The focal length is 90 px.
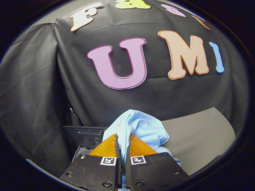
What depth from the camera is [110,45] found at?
34.1 cm

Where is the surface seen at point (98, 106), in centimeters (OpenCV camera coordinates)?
(-18.5, 8.0, 51.9)

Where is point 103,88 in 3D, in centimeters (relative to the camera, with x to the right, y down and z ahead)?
(-13.1, -4.4, 46.7)

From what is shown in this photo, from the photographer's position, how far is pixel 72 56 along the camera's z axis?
14.75 inches

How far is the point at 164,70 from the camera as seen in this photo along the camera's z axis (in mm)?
380

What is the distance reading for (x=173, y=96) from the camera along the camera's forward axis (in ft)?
1.460

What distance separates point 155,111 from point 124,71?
32.7cm

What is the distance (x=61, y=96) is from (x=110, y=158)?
0.525 metres

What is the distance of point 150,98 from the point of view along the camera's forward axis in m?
0.472

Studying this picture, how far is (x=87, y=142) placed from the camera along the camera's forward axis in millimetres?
367

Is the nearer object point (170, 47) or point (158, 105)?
point (170, 47)

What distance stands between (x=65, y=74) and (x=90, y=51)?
0.727 feet

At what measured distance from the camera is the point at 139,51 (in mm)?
343

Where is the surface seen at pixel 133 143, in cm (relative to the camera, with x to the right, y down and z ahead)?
(0.9, 7.2, 9.7)

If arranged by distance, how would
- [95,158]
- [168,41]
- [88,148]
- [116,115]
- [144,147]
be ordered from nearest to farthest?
[95,158] < [144,147] < [168,41] < [88,148] < [116,115]

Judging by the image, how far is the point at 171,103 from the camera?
0.470 metres

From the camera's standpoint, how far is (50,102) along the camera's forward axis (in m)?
0.323

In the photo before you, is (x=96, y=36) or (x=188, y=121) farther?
(x=188, y=121)

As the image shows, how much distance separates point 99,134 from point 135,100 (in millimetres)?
281

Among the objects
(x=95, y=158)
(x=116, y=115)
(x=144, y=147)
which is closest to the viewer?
(x=95, y=158)

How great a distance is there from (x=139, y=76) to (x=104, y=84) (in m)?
0.186

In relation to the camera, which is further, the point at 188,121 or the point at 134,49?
the point at 188,121

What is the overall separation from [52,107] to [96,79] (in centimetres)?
31.0
